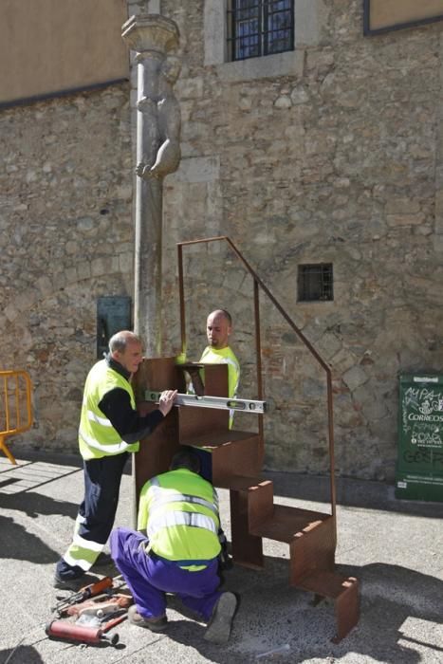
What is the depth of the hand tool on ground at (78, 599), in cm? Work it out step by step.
Edge pixels: (51, 610), (113, 579)
Real size ~ 42.7 cm
Size in the image = sqrt((113 - 51)**2 + (610 - 579)**2) = 69 px
Focal length ~ 590 px
Distance = focal length * real size / size in the image = 590 * 42.7 / 69 = 365.1 cm
